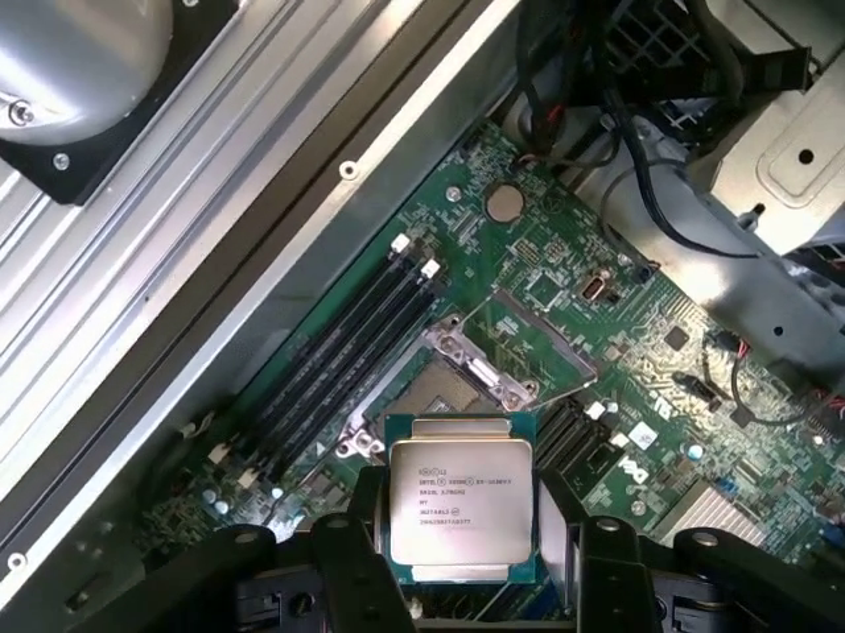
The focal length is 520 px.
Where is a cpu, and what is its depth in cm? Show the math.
Location: (460, 509)
Edge pixels: (460, 417), (460, 580)
Span in pixels = 580 - 417 = 163 px
True span ≈ 4.2 cm
Distance = focal length * true span / span in pixels = 520 * 4.2 / 163 = 13.4 cm
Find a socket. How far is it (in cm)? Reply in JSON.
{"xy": [441, 396], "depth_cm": 28.5}
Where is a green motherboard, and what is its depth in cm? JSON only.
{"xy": [634, 343], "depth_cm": 29.1}
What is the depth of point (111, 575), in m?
0.227
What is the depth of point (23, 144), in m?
0.295
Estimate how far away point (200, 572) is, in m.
0.086
